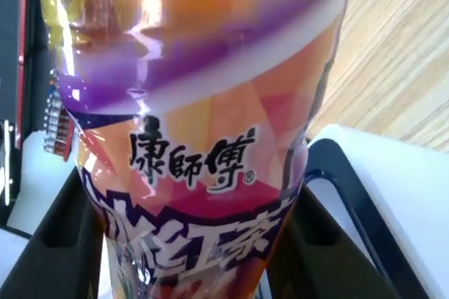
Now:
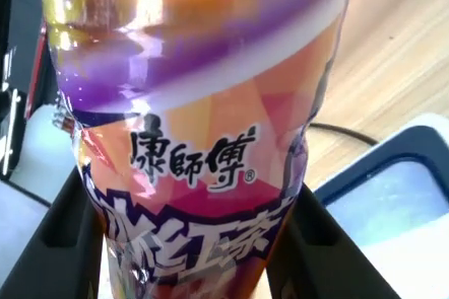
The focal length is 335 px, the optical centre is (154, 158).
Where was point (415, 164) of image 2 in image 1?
[325, 182]
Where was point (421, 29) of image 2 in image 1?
[350, 22]
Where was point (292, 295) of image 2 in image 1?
on the gripper
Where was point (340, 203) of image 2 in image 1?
hidden
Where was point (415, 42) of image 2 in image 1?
[347, 35]
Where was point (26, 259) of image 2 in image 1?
on the gripper
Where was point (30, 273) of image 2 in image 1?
on the gripper
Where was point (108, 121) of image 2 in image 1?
on the gripper
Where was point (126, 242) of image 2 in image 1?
on the gripper
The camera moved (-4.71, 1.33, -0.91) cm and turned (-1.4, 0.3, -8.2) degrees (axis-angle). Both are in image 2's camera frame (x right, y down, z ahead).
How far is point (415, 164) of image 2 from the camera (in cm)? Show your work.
Same point in image 1: (325, 182)
Lens distortion: small
Without the rotation = (325, 182) rotated by (1.4, -0.3, 8.2) degrees = (318, 198)
Disparity in x = 318 - 415 = -97 px
Pixels from centre = 318 - 154 = 164 px
Depth = (focal length · move right - pixels from centre · move ahead) / disparity = (335 · (-4.71) - 164 · (-0.91)) / (-97) = (-1577.85 - (-149.24)) / (-97) = -1428.61 / (-97) = 14.7 cm
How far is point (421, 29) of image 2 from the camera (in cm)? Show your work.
Same point in image 1: (350, 22)
Lens distortion: small
Without the rotation = (350, 22) rotated by (1.4, -0.3, 8.2) degrees = (368, 42)
Disparity in x = 368 - 421 = -53 px
Pixels from centre = 368 - 154 = 214 px
Depth = (focal length · move right - pixels from centre · move ahead) / disparity = (335 · (-4.71) - 214 · (-0.91)) / (-53) = (-1577.85 - (-194.74)) / (-53) = -1383.11 / (-53) = 26.1 cm
